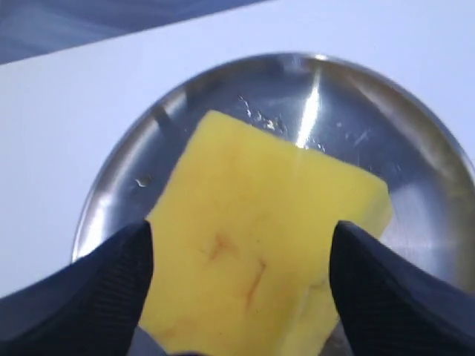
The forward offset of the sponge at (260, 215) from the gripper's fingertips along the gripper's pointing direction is 5.1 centimetres.
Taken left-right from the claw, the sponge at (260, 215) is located 1.0 centimetres right.
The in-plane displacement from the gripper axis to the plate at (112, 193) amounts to 9.3 centimetres left and 4.4 centimetres down.
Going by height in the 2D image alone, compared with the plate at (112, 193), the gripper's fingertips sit lower.
